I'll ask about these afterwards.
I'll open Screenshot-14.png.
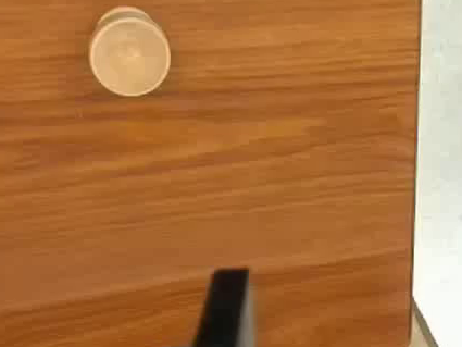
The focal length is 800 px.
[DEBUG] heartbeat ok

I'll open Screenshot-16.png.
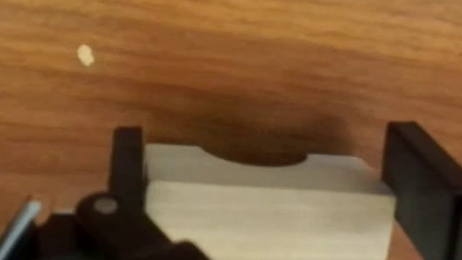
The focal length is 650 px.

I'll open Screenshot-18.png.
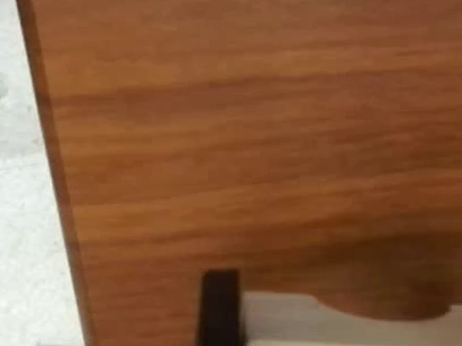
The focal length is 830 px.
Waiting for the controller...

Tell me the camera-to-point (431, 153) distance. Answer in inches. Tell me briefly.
7.4 inches from the camera.
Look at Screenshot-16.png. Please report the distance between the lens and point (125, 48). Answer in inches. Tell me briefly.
Maybe 6.7 inches.
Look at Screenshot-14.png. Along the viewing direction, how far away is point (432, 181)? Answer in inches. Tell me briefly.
Looks like 55.8 inches.
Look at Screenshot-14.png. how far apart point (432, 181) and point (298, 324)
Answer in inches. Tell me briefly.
Best guess: 34.2 inches.
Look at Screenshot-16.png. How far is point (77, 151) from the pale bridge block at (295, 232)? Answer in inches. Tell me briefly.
About 2.5 inches apart.
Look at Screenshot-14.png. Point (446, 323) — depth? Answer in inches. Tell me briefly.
Close to 60.5 inches.
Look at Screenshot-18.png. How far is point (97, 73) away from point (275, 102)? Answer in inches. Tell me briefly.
Best guess: 1.6 inches.
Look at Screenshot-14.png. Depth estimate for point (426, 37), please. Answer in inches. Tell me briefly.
About 52.0 inches from the camera.
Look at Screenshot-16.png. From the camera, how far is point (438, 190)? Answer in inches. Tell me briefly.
Somewhere near 5.6 inches.
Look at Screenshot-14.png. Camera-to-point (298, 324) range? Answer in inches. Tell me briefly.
I'd estimate 24.3 inches.
